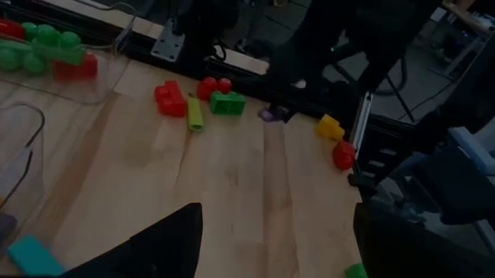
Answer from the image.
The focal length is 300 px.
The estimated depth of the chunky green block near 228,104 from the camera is 560 millimetres.
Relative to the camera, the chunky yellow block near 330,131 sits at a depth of 642 millimetres.
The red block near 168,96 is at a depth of 511 millimetres.
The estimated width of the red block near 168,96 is 44 millimetres.
